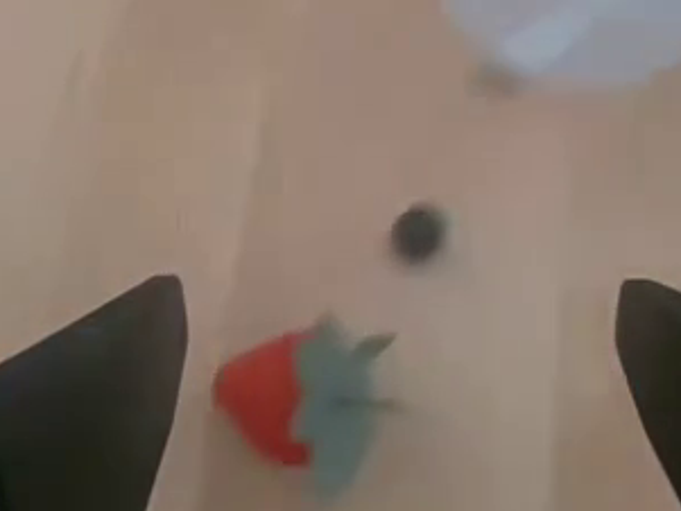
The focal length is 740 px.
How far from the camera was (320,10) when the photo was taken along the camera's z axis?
22.4 cm

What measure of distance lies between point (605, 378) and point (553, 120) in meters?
0.078

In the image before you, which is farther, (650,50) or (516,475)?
(650,50)

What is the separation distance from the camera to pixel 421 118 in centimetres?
22.0

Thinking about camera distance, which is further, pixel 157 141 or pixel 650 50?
pixel 650 50

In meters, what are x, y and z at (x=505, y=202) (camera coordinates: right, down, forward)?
(0.049, -0.016, 0.217)

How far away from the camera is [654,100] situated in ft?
0.749

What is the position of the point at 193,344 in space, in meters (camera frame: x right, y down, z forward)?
(-0.040, 0.024, 0.201)

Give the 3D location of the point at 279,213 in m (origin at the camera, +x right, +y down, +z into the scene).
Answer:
(-0.018, -0.012, 0.210)

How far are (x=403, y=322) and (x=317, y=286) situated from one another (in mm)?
26

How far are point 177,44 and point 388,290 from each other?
9.8cm

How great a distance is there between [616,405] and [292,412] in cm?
9.1

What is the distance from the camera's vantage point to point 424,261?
211mm

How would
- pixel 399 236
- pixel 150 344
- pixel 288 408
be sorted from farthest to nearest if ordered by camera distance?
pixel 399 236
pixel 288 408
pixel 150 344

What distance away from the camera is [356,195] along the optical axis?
0.213m

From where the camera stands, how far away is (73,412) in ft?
0.255

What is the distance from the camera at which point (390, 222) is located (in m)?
0.213

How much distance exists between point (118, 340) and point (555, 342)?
0.150 m

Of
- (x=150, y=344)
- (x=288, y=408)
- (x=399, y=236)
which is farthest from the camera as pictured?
(x=399, y=236)

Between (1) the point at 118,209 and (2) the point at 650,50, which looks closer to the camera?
(1) the point at 118,209

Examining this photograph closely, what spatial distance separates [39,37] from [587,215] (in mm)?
173

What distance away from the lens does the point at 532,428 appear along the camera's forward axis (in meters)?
0.205

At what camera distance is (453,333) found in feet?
0.682
